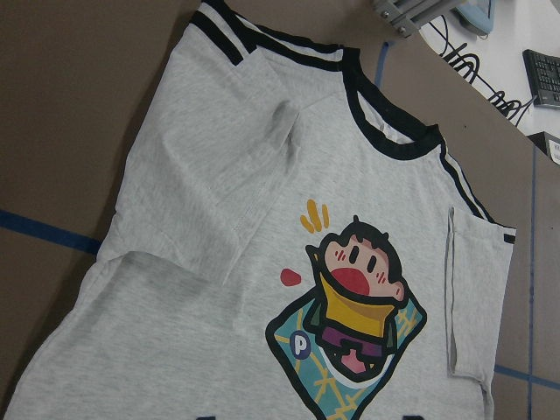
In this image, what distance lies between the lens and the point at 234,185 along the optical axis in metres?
0.352

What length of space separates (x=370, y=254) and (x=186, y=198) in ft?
0.739

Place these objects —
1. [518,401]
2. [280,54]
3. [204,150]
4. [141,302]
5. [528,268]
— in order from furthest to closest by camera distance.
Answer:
[528,268]
[518,401]
[280,54]
[204,150]
[141,302]

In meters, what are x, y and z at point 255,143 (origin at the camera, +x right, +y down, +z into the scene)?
(-0.022, -0.063, 0.370)

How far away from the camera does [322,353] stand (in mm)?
379

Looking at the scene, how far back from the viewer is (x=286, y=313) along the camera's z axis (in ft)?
1.190

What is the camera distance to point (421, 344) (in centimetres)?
46.4

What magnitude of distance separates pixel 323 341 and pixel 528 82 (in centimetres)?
97.9

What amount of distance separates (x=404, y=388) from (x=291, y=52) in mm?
373

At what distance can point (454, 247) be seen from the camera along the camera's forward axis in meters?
0.528

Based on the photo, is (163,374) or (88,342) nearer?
(88,342)

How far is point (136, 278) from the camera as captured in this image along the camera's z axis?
29.1 centimetres

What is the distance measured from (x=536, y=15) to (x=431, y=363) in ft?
3.713

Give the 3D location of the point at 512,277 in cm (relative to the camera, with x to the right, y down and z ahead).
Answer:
(35.0, 9.9, 61.4)

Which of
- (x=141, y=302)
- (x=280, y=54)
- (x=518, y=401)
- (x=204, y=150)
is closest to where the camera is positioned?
(x=141, y=302)

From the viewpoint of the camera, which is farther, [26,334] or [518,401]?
[518,401]

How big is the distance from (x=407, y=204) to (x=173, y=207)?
11.81 inches

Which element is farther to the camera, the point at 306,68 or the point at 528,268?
the point at 528,268

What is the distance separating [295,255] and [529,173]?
0.540 metres

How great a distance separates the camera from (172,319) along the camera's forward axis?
0.988 ft

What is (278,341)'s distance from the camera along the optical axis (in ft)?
1.159

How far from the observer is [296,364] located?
1.181 feet

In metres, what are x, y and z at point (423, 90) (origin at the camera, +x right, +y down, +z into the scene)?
(0.193, -0.164, 0.546)
